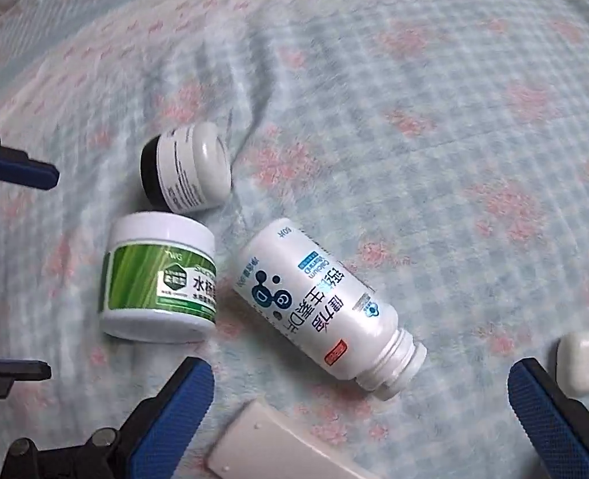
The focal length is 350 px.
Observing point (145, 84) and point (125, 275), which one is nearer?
point (125, 275)

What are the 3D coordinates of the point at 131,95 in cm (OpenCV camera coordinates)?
(-15.1, -12.9, 27.3)

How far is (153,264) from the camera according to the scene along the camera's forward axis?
0.17 metres

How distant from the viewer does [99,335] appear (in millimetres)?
213

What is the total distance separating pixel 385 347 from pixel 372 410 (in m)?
0.05

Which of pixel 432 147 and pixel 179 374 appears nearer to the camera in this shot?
pixel 179 374

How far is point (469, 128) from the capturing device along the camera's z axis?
225mm

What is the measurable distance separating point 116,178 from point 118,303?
0.404ft

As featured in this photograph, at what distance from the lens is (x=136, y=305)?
16.7 cm

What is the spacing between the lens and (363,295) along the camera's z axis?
0.535ft

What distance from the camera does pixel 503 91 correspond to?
0.761 feet

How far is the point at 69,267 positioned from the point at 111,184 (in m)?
0.07

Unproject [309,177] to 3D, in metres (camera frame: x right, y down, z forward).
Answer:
(0.009, -0.040, 0.227)

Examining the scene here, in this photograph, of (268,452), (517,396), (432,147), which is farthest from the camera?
(432,147)

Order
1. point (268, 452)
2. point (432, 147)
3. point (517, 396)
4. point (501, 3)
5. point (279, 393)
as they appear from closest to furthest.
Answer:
point (517, 396)
point (268, 452)
point (279, 393)
point (432, 147)
point (501, 3)

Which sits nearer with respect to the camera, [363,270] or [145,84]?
[363,270]

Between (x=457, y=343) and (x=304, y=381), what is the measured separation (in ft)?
0.31

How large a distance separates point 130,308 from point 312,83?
19.9 cm

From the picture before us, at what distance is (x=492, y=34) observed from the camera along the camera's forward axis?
0.25 metres

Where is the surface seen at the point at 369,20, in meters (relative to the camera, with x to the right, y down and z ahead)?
(0.058, -0.200, 0.269)

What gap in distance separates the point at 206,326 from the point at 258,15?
27.7 cm

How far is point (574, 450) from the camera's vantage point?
0.05 meters

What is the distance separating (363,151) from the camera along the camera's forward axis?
22.8cm
